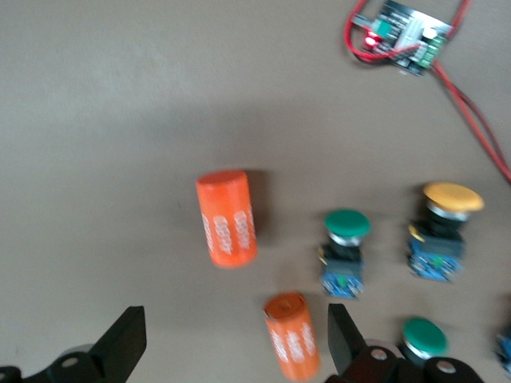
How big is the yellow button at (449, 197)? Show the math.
Actual size ≈ 3.9 cm
Endpoints: (427, 197), (480, 197)
Apparent size = 480 - 427 = 53 px
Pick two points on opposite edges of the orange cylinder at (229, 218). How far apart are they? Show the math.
Actual size ≈ 4.4 cm
Endpoints: (204, 223), (251, 214)
Apparent size = √((251 - 204)² + (223 - 214)²) = 48 px
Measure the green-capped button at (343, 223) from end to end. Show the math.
Actual size ≈ 3.8 cm
Endpoints: (325, 223), (370, 223)
Apparent size = 370 - 325 = 45 px
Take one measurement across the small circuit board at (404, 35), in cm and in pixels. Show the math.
Actual size ≈ 5.1 cm
Endpoints: (374, 20), (439, 53)
Apparent size = √((439 - 374)² + (53 - 20)²) = 73 px
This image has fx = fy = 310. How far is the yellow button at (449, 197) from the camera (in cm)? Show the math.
Depth = focal length × actual size / apparent size = 310 × 3.9 / 53 = 22.8 cm
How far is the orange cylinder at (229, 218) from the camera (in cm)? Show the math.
Depth = focal length × actual size / apparent size = 310 × 4.4 / 48 = 28.4 cm
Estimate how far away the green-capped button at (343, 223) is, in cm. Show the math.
Depth = focal length × actual size / apparent size = 310 × 3.8 / 45 = 26.2 cm
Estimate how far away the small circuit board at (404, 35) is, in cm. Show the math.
Depth = focal length × actual size / apparent size = 310 × 5.1 / 73 = 21.7 cm
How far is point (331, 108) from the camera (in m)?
0.26
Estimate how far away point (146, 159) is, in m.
0.32
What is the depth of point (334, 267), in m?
0.28
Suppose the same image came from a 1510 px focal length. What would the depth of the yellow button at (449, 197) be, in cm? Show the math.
Depth = focal length × actual size / apparent size = 1510 × 3.9 / 53 = 111.1 cm
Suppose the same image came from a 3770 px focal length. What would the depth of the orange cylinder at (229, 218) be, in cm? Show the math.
Depth = focal length × actual size / apparent size = 3770 × 4.4 / 48 = 345.6 cm
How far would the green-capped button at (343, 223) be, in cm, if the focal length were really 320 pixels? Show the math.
Depth = focal length × actual size / apparent size = 320 × 3.8 / 45 = 27.0 cm
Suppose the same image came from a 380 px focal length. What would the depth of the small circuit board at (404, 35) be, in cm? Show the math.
Depth = focal length × actual size / apparent size = 380 × 5.1 / 73 = 26.5 cm
